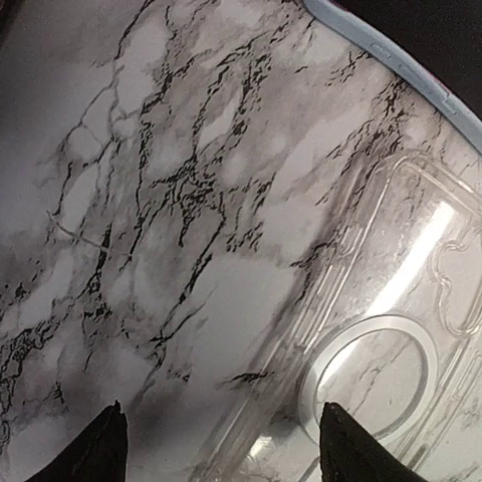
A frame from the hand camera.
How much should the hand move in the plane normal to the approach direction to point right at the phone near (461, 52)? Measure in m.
right 0.088 metres / up 0.115 metres
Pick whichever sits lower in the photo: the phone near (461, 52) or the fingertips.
the fingertips
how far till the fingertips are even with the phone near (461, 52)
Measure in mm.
48 millimetres
